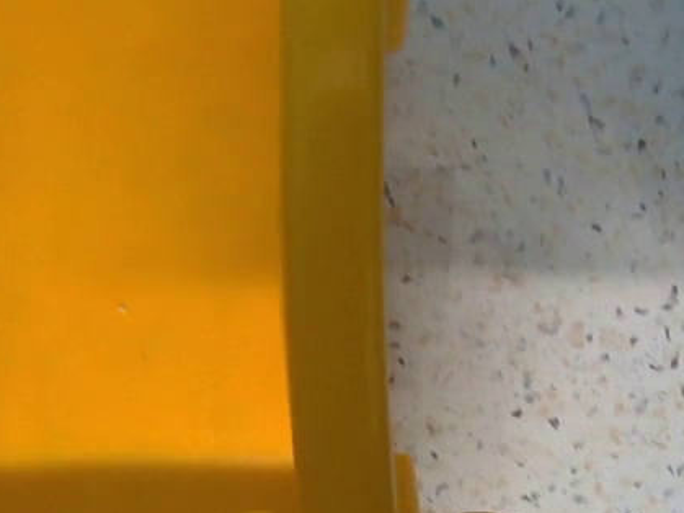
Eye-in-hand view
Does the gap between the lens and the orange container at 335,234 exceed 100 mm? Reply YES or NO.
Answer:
NO.
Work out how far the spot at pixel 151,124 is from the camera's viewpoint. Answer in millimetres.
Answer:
About 140 mm.
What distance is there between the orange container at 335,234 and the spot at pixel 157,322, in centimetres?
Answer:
About 9.4 cm.
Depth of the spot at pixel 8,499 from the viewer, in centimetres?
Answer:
About 14.5 cm.
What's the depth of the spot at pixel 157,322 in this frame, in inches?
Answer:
About 5.6 in.
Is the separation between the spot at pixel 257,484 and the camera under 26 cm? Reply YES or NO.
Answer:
YES.
